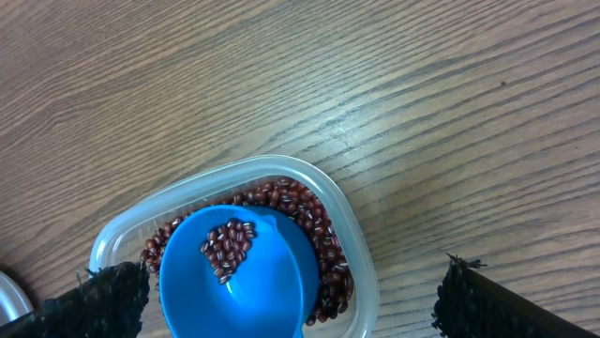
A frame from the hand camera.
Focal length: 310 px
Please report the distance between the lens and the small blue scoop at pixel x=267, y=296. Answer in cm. around 19.6cm
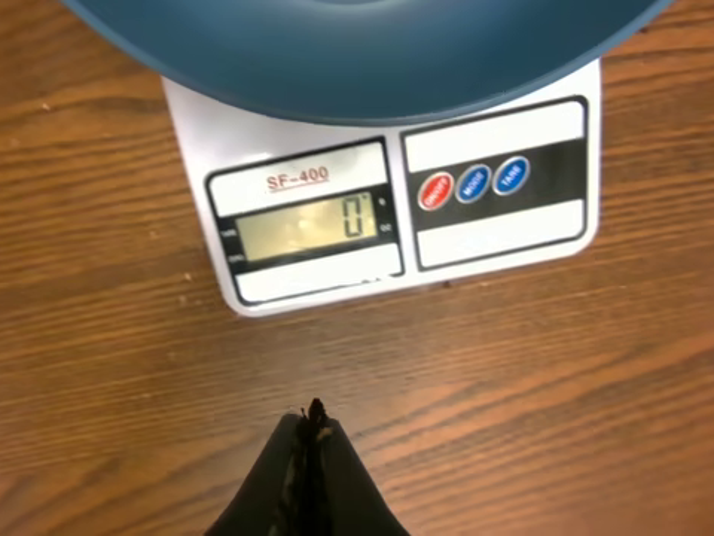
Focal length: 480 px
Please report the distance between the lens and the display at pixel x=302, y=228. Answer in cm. around 18.6cm
